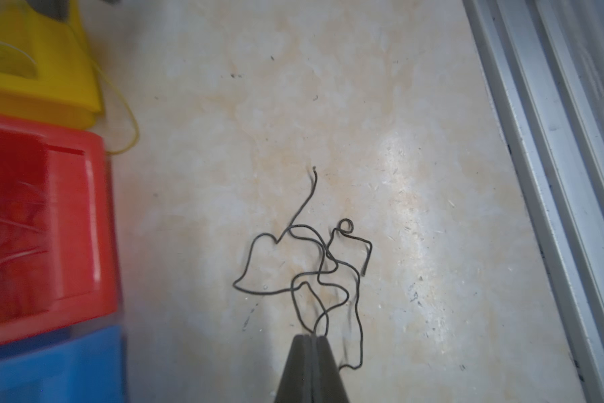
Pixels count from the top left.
How far ahead of the fingertips, in the direction they point, is the yellow bin near x=35, y=81? (Unit: cm) 9.8
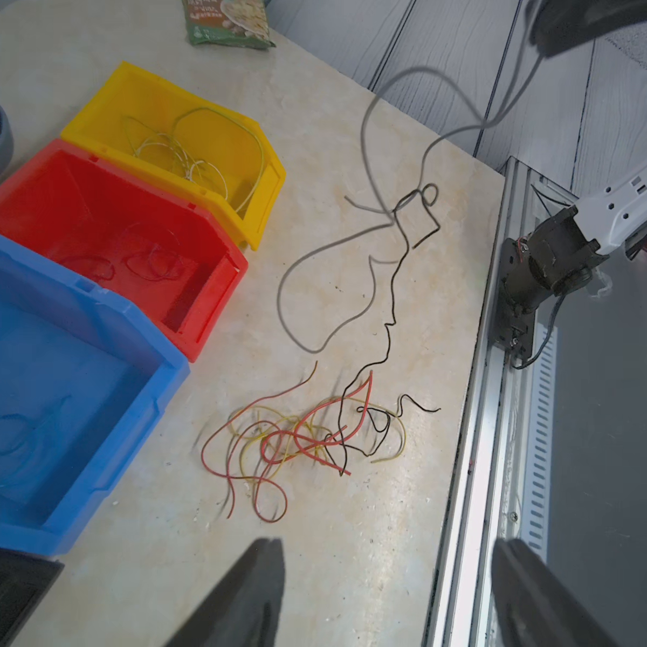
How far ahead of the fingertips, in the direction they point, is the blue bin near x=13, y=376? (Unit: cm) 19.9
